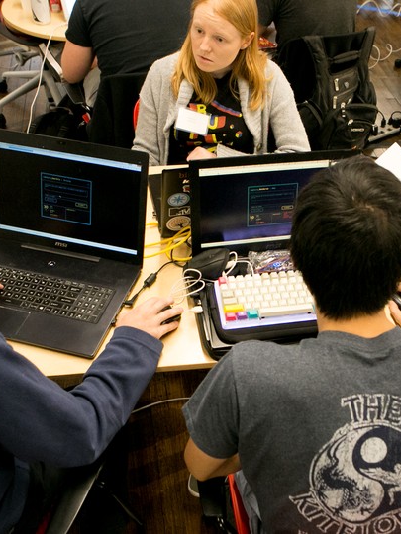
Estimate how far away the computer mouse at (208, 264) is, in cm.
157.5
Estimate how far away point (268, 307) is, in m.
1.471
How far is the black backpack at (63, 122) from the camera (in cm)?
252.1
